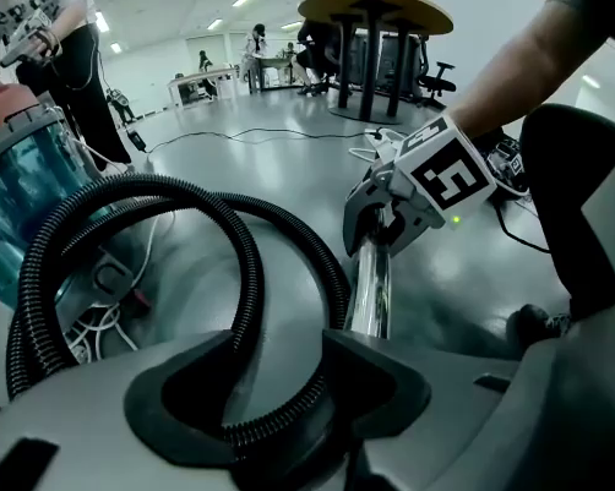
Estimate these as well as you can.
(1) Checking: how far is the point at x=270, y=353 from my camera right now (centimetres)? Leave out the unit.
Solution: 23.9
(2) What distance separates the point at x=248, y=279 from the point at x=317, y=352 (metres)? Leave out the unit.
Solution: 0.147
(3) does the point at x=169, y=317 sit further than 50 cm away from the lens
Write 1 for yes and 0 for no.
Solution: 0
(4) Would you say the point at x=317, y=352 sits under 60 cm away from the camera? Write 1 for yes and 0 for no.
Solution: 1
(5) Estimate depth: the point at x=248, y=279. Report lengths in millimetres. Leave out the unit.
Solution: 263
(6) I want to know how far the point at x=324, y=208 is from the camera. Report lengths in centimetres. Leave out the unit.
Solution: 45.0
